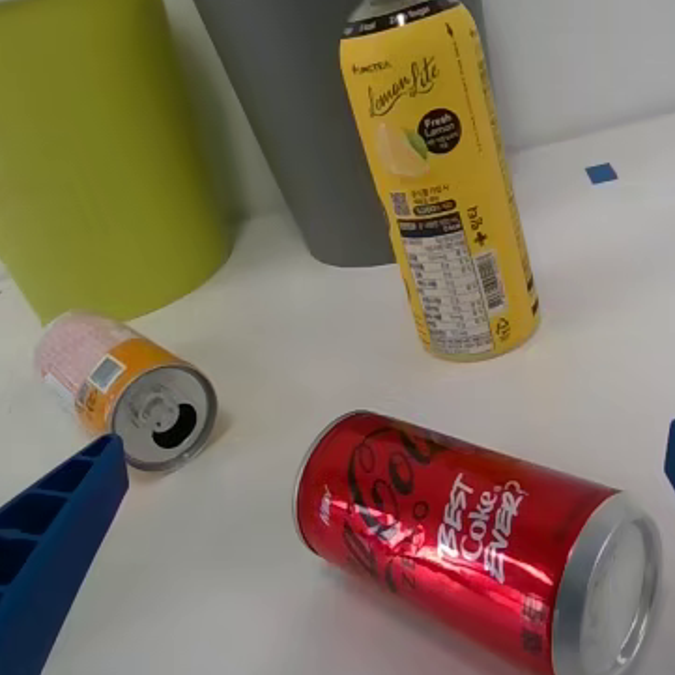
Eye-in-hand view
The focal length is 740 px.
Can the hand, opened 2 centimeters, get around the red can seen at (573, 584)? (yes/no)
no

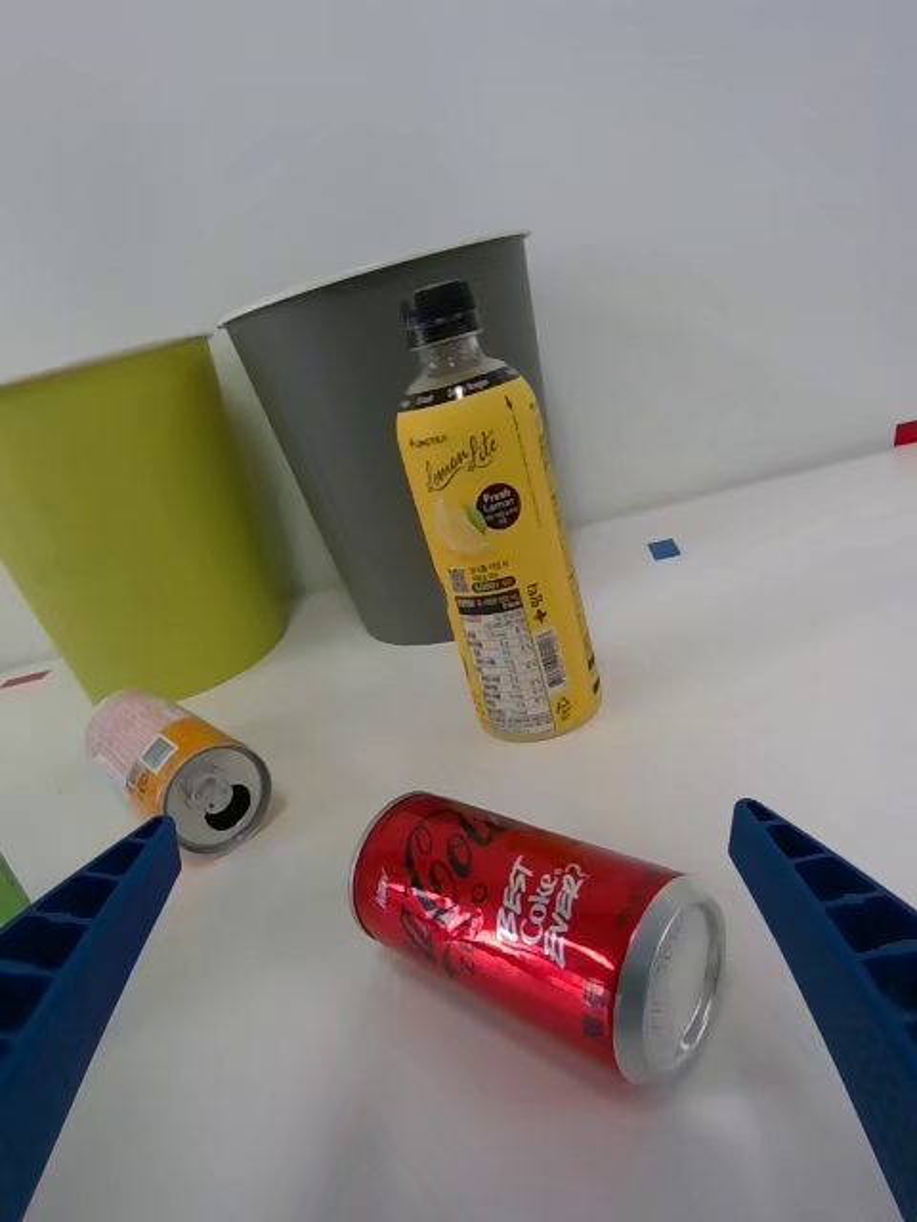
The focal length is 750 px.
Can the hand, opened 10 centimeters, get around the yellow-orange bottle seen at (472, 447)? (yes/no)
yes

